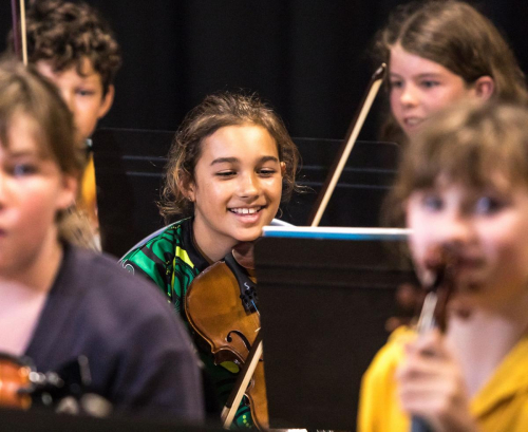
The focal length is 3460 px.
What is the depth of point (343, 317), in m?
4.133
